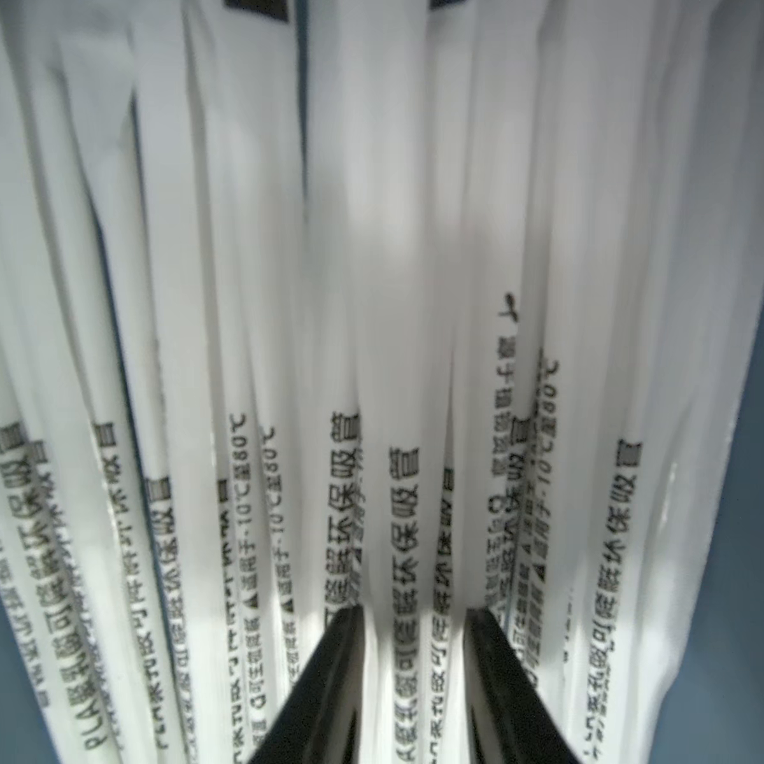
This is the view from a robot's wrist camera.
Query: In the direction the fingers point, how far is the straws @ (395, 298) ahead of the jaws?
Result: ~0.6 in
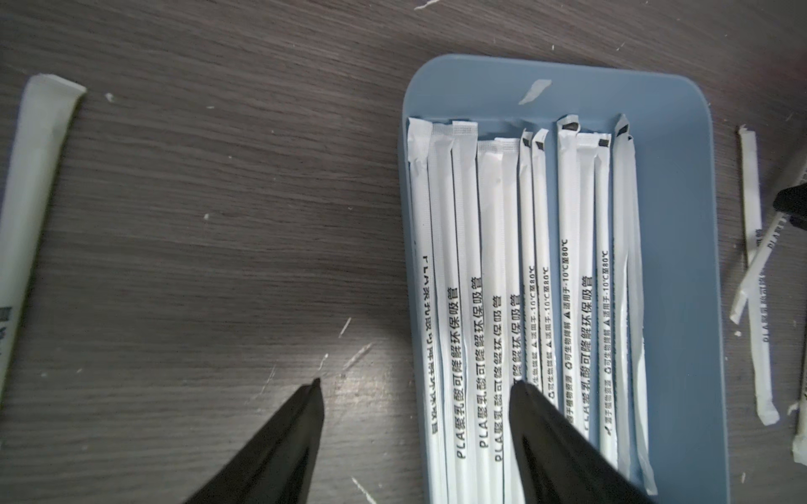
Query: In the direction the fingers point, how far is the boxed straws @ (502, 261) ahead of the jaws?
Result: ~3.0 in
